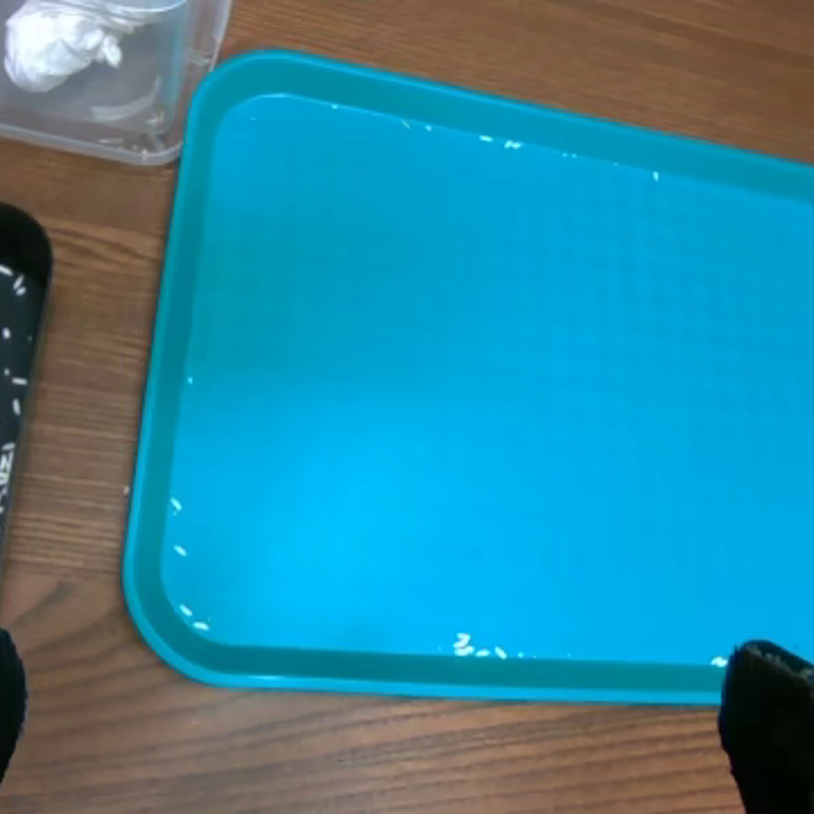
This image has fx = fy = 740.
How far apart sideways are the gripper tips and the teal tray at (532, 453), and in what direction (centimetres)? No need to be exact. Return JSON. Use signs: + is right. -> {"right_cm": 8}
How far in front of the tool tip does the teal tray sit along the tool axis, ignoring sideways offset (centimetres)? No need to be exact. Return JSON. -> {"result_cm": 24}
